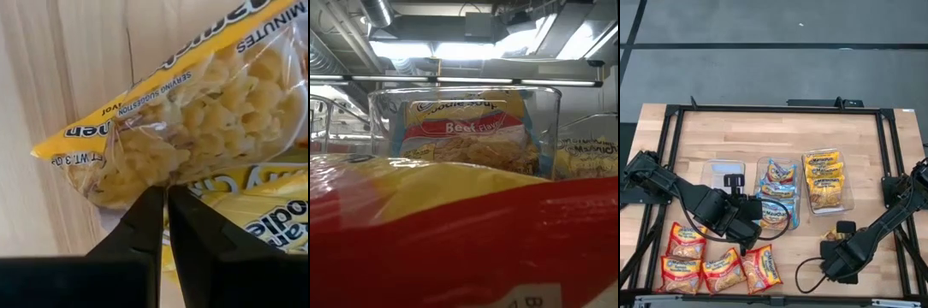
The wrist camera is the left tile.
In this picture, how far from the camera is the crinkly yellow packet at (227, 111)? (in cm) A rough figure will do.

Approx. 10 cm

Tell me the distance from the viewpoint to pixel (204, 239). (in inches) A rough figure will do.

Approx. 3 in

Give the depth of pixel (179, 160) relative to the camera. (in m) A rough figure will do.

Approx. 0.10 m

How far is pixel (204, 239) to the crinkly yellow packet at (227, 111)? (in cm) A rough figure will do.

Approx. 5 cm

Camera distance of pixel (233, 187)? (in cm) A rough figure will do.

Approx. 11 cm

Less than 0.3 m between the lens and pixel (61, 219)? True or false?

True

